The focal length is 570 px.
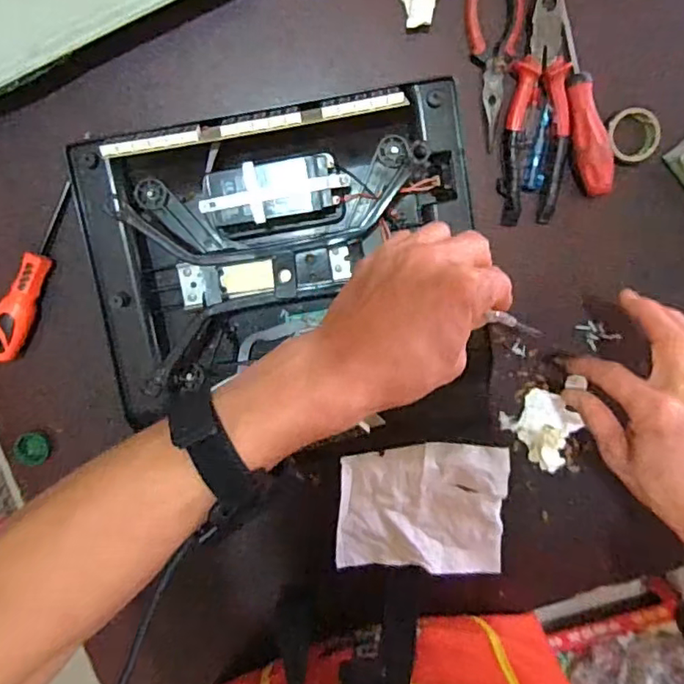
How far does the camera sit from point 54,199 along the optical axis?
1.698 feet

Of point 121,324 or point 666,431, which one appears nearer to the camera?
point 666,431

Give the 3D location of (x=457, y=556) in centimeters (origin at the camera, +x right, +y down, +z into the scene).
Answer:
(11.6, 21.6, 59.1)

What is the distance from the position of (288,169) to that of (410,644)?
413mm

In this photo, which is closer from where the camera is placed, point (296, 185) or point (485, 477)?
point (296, 185)

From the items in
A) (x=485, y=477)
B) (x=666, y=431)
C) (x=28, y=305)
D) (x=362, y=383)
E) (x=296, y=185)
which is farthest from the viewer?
(x=485, y=477)

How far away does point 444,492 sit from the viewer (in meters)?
0.581

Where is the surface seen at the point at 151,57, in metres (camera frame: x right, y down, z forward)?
(-0.170, -0.253, 0.487)

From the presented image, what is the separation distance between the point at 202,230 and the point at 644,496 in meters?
0.412

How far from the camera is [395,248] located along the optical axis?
0.328 metres

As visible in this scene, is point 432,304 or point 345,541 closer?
point 432,304

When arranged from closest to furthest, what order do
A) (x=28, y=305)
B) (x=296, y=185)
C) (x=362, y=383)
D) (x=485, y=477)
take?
(x=362, y=383) < (x=296, y=185) < (x=28, y=305) < (x=485, y=477)

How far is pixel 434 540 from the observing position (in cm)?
58.9

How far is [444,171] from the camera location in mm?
484

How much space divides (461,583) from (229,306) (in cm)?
36.3

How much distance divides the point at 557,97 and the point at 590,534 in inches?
17.19

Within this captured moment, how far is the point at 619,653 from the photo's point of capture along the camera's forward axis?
1.296m

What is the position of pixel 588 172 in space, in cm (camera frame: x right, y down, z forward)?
(21.8, -15.1, 50.1)

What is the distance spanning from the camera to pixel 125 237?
1.600 ft

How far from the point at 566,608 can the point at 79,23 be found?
1468 mm

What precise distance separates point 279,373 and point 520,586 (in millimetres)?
436

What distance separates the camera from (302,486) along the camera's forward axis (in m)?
0.569

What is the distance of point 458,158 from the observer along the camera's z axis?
1.577 feet
